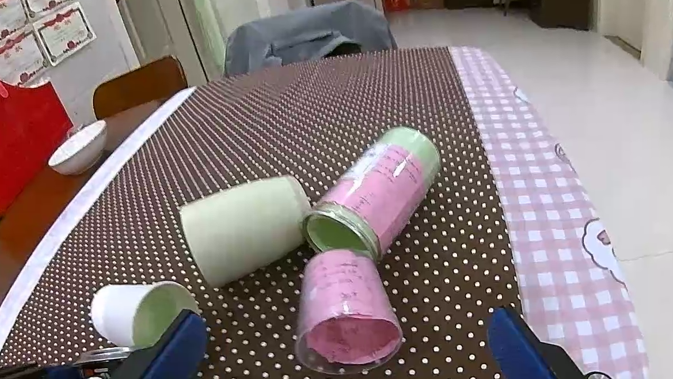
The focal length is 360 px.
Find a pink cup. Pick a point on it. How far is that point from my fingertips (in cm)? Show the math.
Where the fingertips would meet: at (348, 309), depth ≈ 12.9 cm
Pink cup: at (349, 287), depth ≈ 21.2 cm
Forward = object depth − fingertip depth = 21.2 − 12.9 = 8.3 cm
Right of the fingertips ≈ 0.1 cm
Down from the fingertips ≈ 1.0 cm
Straight-line distance = √(forward² + right² + down²) = √(8.3² + 0.1² + 1.0²) = 8.4 cm
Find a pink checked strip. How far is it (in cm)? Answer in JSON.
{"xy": [569, 274], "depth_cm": 24.7}
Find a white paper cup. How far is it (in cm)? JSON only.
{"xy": [128, 313], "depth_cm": 21.8}
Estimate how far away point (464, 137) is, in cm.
41.1
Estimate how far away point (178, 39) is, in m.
2.09
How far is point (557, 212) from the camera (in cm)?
29.8
